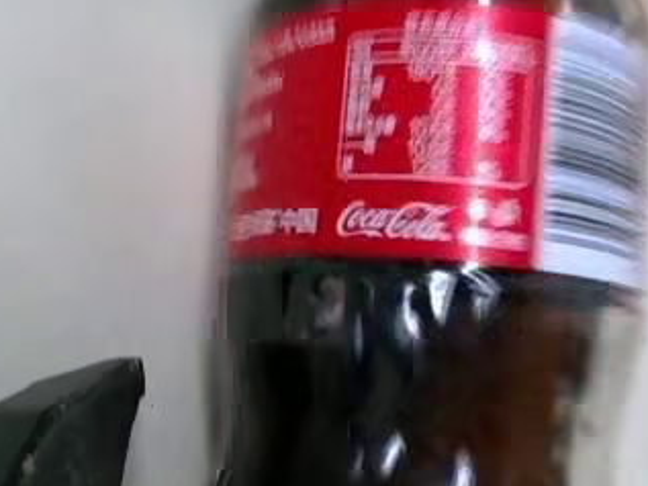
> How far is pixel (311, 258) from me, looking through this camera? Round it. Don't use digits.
Ten centimetres
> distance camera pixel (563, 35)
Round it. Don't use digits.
Ten centimetres
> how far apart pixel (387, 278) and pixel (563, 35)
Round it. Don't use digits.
Four centimetres
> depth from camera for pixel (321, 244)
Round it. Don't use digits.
Ten centimetres
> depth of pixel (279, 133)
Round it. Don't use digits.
Eleven centimetres
